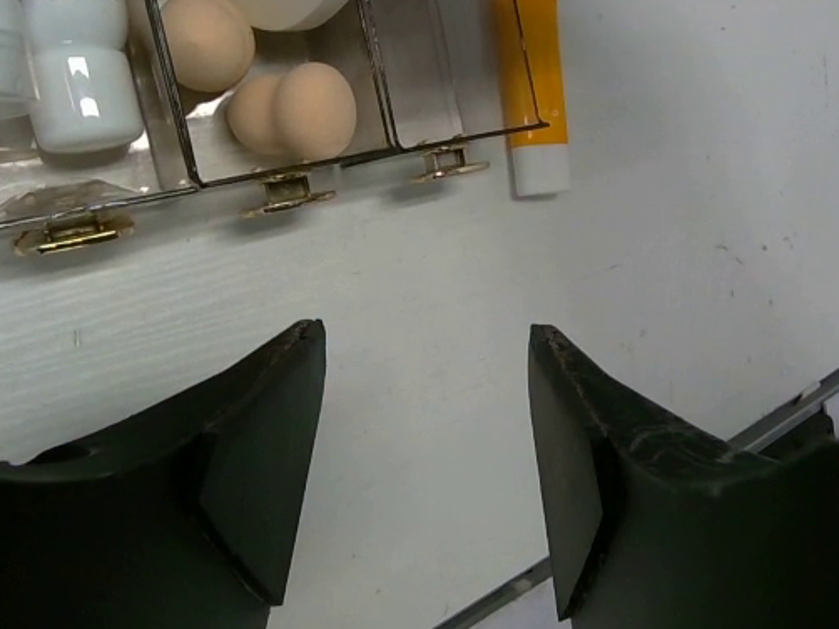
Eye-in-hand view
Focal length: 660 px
Input: With respect to the orange white-capped tube, is the beige egg-shaped sponge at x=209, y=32 on the right or the left as seen in the photo?
(1) left
(2) right
Output: (1)
Input: is the orange white-capped tube down or up from the beige egg-shaped sponge in the photo? pick one
(1) up
(2) down
Output: (2)
Input: Is a 6 cm forward movement of the gripper going to undershoot the beige egg-shaped sponge with the fingertips?
(1) No
(2) Yes
Output: (2)
Input: is the beige egg-shaped sponge closer to the camera than the orange white-capped tube or farther? pick one please
(1) farther
(2) closer
Output: (2)
